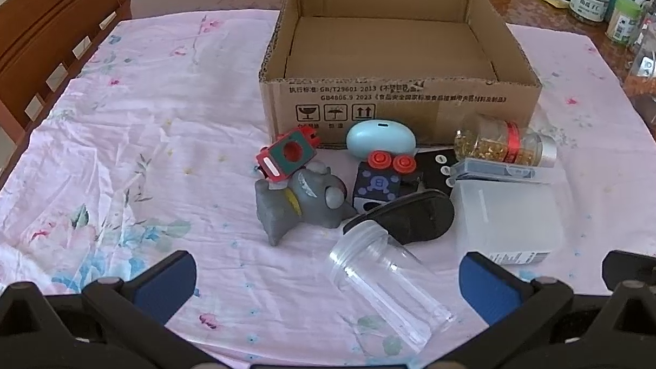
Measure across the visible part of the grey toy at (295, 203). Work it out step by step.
Actual span ≈ 7.0 cm
Endpoints: (257, 217), (345, 187)
Span in pixels = √((345 - 257)² + (217 - 187)²) = 93 px
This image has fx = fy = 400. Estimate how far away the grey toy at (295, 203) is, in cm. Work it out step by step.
Depth = focal length × actual span / span in pixels = 400 × 7.0 / 93 = 30.1 cm
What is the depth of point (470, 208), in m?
0.283
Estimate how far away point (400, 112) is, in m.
0.347
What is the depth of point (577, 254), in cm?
29.3
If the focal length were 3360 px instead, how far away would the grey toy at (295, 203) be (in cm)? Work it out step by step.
Depth = focal length × actual span / span in pixels = 3360 × 7.0 / 93 = 252.9 cm
